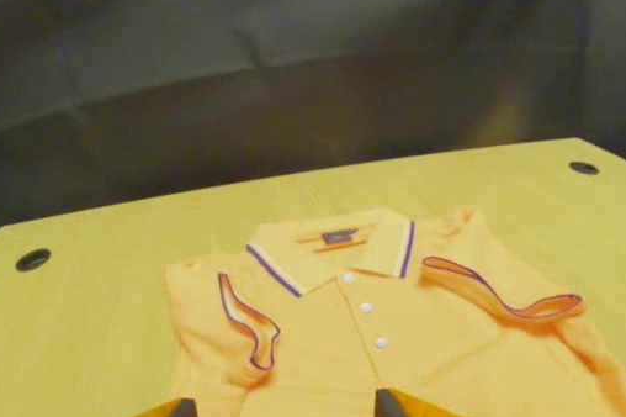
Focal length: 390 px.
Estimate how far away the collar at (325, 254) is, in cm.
40.3
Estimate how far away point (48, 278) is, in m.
0.429
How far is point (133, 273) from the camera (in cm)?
41.8
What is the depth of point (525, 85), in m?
0.598
